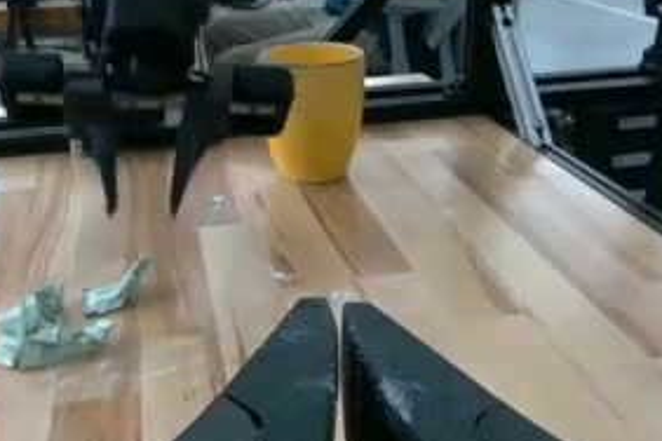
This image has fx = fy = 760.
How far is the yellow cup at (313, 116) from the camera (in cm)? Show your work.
Physical size ≈ 11.4 cm
Endpoints: (313, 43), (313, 181)
Size in the image = 181 - 43 = 138 px
Depth = focal length * physical size / size in the image = 760 * 11.4 / 138 = 62.8 cm
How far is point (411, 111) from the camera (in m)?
0.778
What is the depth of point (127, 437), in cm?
35.7
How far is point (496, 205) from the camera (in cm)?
58.0
